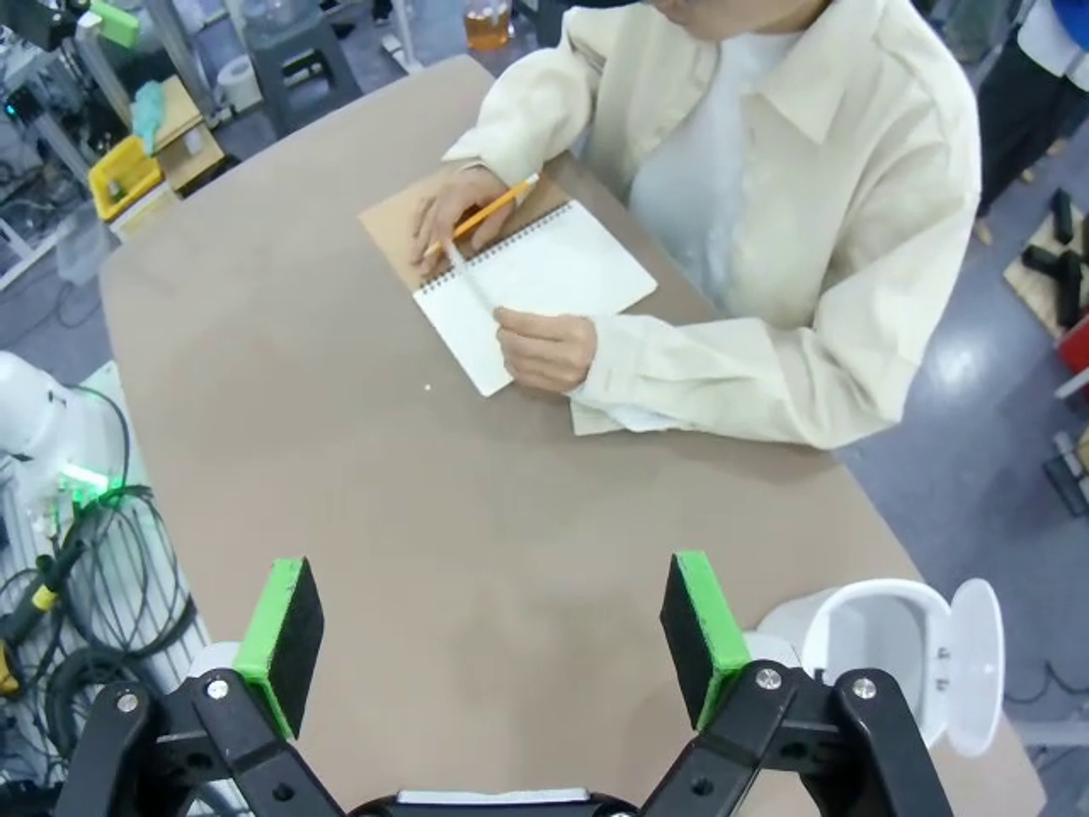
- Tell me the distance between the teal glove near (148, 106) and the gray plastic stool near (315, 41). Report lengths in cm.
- About 57.3 centimeters
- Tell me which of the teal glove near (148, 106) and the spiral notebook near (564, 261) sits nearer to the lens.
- The spiral notebook
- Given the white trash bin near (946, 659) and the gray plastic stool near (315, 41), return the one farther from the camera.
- The gray plastic stool
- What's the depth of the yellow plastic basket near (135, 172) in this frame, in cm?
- About 160.9 centimeters
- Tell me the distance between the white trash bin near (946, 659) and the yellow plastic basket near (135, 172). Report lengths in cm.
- About 229.9 centimeters
